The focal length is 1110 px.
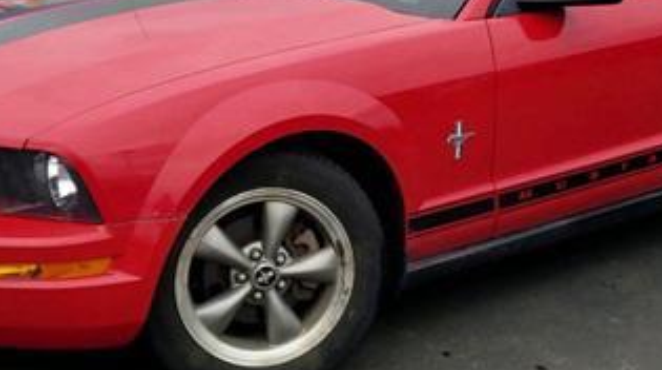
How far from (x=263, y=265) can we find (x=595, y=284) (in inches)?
62.5

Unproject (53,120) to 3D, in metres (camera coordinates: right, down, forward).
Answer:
(-0.70, -0.16, 2.81)

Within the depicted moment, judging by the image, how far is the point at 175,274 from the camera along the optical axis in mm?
2990

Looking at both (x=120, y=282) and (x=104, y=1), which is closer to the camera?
(x=120, y=282)

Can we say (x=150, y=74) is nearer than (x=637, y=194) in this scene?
Yes

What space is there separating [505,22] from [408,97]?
0.51 meters

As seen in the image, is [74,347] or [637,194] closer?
[74,347]

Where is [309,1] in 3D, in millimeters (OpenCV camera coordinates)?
(-69, -603, 3603)

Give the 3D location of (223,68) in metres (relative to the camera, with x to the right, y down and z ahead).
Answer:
(-0.30, -0.32, 3.07)

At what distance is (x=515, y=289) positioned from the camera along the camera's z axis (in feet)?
13.6

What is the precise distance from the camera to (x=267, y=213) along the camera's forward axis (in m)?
3.13

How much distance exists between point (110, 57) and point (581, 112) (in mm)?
1642

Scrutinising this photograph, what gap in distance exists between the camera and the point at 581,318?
3.89 metres

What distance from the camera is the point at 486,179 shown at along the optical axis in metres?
3.59

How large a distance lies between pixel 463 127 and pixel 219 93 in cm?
87

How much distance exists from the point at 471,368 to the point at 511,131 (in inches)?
30.5

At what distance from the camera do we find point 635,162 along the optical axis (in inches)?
160

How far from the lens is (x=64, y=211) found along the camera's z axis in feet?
9.24

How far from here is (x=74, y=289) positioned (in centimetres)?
281

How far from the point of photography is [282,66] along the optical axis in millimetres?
3121

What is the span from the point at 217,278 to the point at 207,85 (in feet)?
1.82
